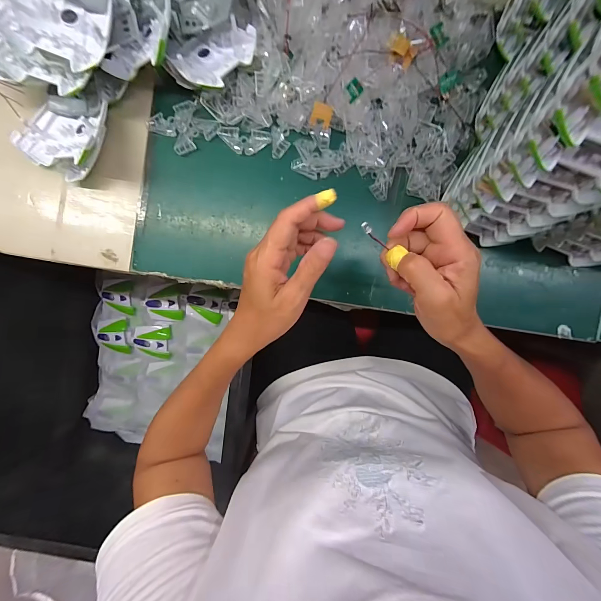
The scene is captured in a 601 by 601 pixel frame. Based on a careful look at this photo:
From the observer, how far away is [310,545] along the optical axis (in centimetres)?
22.6

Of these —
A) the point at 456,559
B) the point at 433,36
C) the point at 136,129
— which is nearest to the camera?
the point at 456,559

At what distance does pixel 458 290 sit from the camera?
218 mm

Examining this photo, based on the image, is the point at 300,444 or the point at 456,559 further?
the point at 300,444

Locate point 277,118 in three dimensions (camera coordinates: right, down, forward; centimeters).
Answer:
(-2.9, -23.5, 37.8)

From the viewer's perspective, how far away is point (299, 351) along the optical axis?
0.62 metres

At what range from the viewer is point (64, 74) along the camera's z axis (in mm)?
338

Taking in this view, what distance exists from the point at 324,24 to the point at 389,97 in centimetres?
11.5

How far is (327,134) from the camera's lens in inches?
14.84

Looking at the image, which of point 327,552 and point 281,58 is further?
point 281,58

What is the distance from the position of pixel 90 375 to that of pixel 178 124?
70.0cm

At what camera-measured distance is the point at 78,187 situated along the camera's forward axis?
397 mm

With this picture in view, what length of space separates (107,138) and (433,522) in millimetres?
557

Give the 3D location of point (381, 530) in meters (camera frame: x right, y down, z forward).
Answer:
(0.064, 0.183, 0.234)

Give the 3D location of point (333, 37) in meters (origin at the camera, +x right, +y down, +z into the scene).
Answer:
(0.040, -0.319, 0.356)

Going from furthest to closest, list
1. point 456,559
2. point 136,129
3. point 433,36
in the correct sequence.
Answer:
point 136,129 > point 433,36 > point 456,559

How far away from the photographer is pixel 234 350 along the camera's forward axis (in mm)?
262

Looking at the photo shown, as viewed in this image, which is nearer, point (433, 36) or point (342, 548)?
point (342, 548)

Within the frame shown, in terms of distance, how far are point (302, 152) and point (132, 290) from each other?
0.57 m

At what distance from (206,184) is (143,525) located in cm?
38.1

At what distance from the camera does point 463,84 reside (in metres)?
0.37

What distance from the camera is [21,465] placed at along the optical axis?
0.54 metres

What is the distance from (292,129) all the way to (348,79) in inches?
3.37
